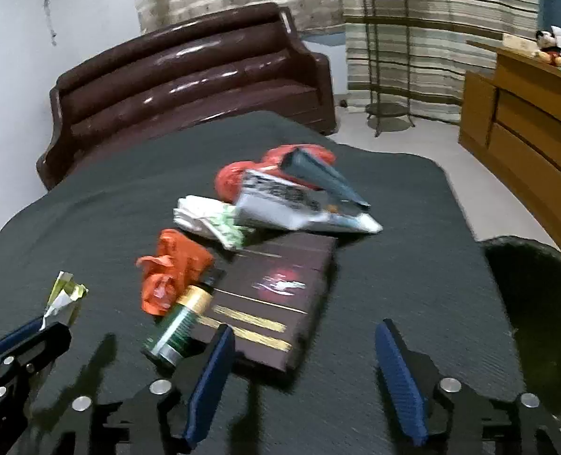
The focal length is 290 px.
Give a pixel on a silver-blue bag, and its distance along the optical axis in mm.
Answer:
(301,195), 182 mm

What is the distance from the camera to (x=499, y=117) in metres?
1.030

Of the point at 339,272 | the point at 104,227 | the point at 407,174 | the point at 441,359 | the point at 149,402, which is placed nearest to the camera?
the point at 149,402

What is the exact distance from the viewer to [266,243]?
0.175 metres

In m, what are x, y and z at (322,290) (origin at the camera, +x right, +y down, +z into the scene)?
(0.023, 0.034, 0.153)

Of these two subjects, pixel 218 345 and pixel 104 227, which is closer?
pixel 218 345

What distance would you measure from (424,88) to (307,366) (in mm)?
2098

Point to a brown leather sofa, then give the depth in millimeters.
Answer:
[187,83], 1769 millimeters

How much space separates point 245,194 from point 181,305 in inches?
2.87

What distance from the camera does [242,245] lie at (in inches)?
7.45

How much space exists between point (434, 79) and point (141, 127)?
1.960 m

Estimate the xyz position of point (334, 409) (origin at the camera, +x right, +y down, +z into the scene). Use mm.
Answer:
(23, 83, 112)

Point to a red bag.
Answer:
[235,177]

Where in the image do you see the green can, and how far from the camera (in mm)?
(180, 323), 142 mm

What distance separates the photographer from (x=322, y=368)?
12.9 cm

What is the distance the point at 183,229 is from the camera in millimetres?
242

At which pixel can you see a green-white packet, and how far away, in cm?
(211, 219), 20.2 cm

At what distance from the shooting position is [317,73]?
1.528m

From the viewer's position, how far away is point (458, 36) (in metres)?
1.291

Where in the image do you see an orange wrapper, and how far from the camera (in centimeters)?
(173,271), 16.6 centimeters

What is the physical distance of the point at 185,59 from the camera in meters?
1.723

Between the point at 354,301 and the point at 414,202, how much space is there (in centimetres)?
10.8

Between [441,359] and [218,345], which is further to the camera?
[441,359]
